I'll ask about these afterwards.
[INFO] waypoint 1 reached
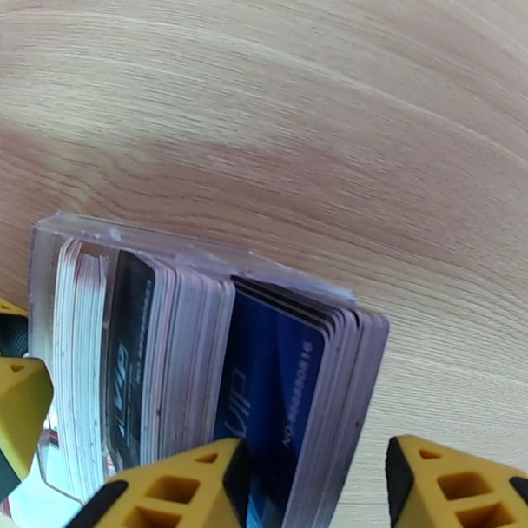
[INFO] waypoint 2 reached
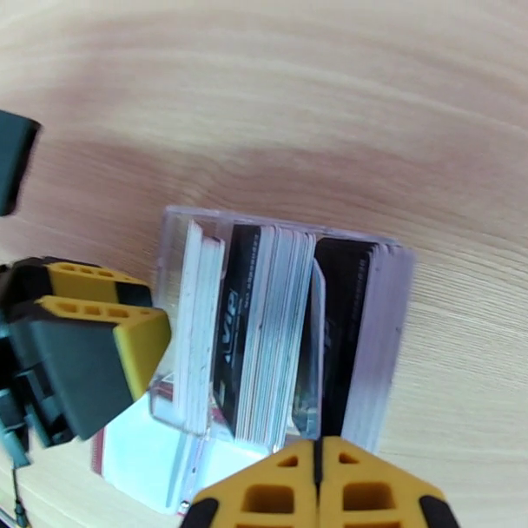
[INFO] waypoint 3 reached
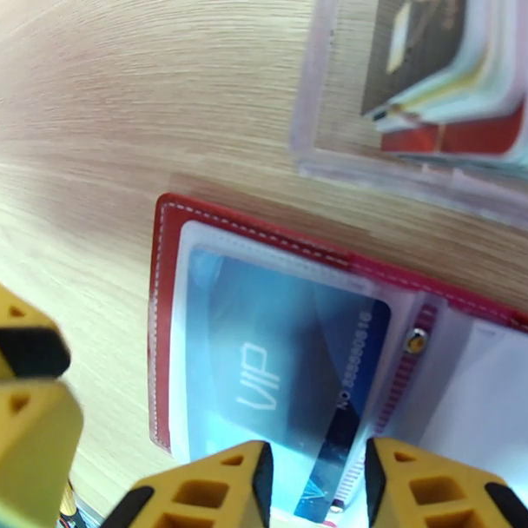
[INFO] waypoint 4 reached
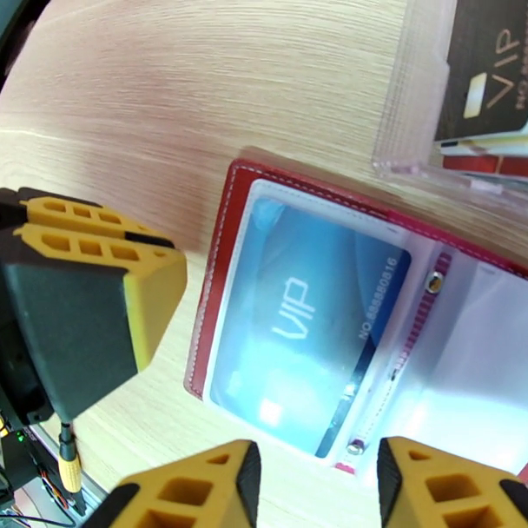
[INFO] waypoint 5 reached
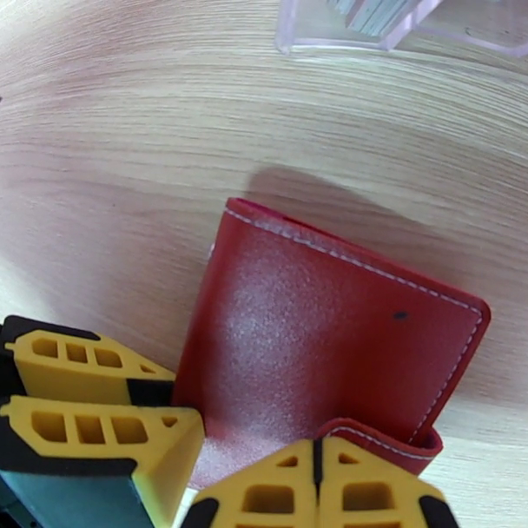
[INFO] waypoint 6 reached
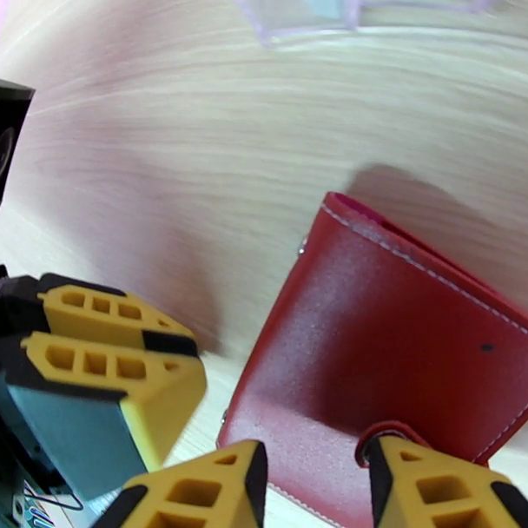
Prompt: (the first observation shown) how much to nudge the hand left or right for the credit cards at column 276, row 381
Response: 1.1 cm to the left

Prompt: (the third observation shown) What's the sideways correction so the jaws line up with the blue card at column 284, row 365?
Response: 1.0 cm to the left

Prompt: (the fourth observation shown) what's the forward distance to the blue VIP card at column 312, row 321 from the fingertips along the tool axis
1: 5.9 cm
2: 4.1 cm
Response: 2

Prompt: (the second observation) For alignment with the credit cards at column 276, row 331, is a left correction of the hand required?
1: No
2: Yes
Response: 2

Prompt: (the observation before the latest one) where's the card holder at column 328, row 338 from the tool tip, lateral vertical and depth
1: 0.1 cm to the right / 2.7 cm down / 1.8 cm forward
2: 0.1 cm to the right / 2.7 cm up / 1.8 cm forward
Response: 2

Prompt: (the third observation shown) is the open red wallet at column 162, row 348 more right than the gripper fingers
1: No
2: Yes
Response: 1

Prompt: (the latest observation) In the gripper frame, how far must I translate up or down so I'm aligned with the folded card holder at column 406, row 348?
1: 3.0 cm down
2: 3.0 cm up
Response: 2

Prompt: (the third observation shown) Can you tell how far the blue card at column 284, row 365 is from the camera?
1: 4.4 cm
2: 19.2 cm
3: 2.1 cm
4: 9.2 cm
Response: 4

